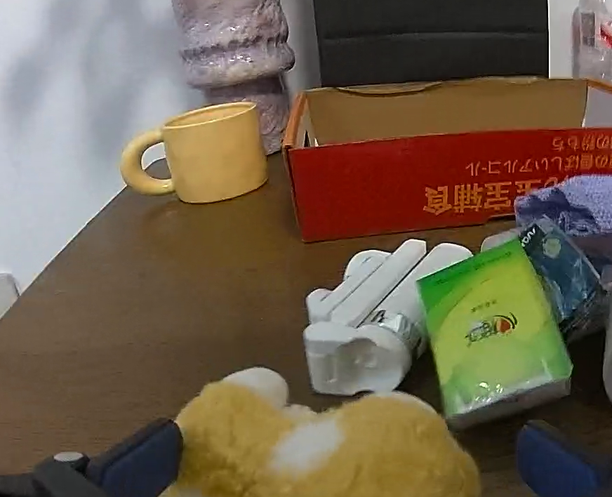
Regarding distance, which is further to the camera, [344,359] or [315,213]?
[315,213]

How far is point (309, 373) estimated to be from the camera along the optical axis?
0.22 m

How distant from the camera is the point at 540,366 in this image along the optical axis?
0.17 metres

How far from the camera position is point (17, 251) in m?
0.80

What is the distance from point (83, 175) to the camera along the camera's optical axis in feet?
2.41

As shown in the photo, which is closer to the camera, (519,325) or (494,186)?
(519,325)

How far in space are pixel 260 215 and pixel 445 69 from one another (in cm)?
26.5

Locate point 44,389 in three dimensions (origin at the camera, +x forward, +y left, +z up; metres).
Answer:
(0.256, 0.146, -0.074)

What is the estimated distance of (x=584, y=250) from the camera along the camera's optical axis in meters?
0.20

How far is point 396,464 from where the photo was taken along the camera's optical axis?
0.11 m

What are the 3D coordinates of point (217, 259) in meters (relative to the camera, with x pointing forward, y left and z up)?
(0.366, 0.063, -0.007)

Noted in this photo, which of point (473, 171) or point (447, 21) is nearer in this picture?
point (473, 171)

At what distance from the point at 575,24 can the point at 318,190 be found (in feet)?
1.60

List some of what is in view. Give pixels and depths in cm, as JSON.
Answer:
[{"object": "brown wooden table", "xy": [190, 274], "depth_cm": 35.1}, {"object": "white compact fluorescent bulb", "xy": [366, 330], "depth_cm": 21.0}]

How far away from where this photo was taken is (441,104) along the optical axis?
1.736 ft

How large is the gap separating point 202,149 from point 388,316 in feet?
0.96

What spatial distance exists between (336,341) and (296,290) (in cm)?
10.5

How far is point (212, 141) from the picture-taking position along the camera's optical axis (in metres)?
0.45
